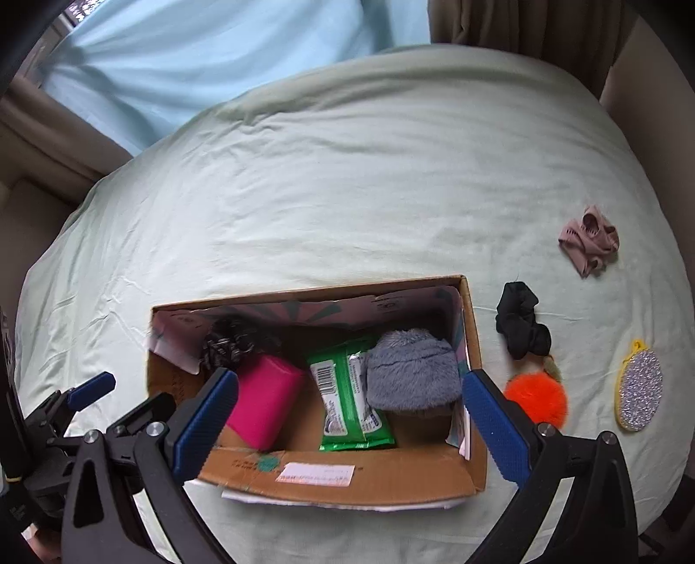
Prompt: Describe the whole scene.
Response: An open cardboard box sits on a pale sheet, holding a bright pink item, a green and white packet, a fuzzy grey item and a bunched dark item. To the right of the box lie a dusty pink piece of fabric, a black scrunchie, a fluffy ball and a glittery silver oval with a yellow edge. Gripper jaws with blue pads reach in from the bottom, and there are curtains in the background.

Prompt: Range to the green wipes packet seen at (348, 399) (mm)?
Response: 213 millimetres

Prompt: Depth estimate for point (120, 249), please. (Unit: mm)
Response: 434 millimetres

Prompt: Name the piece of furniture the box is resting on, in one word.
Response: Bed

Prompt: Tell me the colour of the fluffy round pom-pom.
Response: The fluffy pom-pom is bright orange.

